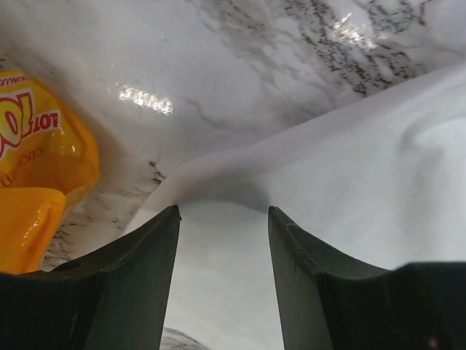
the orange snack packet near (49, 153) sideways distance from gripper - Left: 0.07 m.
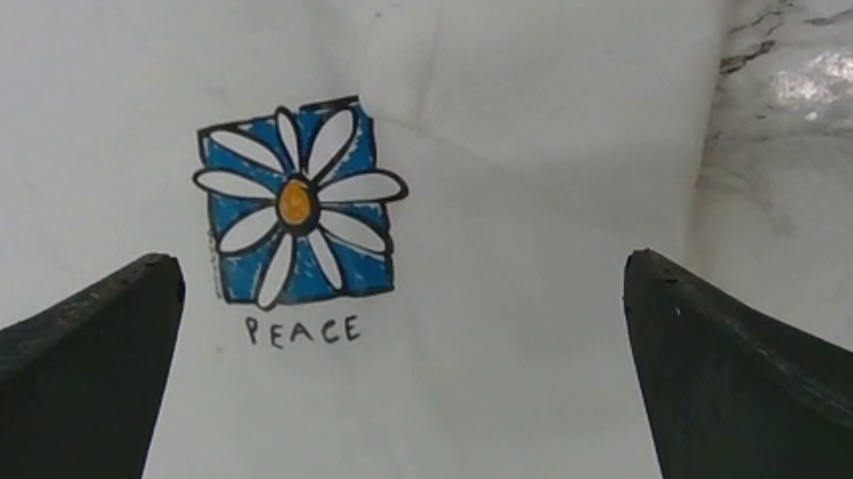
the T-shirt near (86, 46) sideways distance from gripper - Left: 0.13 m.
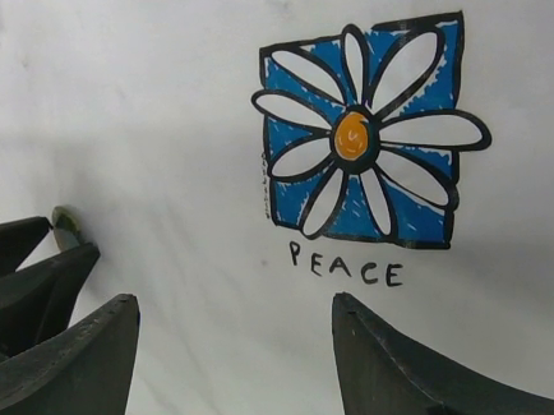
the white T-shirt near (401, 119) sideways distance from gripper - Right: 0.05 m.
